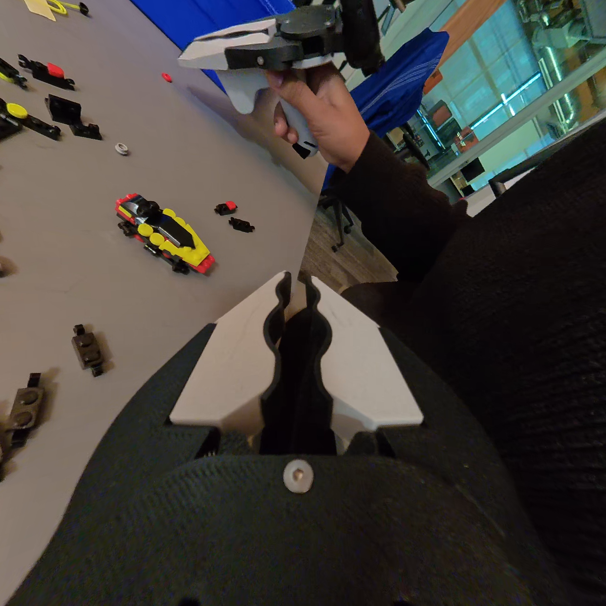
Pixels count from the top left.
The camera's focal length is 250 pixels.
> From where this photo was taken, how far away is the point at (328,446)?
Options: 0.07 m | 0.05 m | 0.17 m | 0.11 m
0.17 m
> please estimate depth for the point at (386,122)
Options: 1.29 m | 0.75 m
1.29 m
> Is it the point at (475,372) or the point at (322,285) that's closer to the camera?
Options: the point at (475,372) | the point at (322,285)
the point at (322,285)
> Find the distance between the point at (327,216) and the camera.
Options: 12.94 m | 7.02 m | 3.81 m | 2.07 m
2.07 m
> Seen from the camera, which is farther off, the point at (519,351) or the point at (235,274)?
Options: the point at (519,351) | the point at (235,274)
the point at (235,274)
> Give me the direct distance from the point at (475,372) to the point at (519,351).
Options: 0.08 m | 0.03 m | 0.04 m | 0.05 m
0.03 m
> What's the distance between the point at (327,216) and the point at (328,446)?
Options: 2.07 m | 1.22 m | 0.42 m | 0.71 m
2.07 m
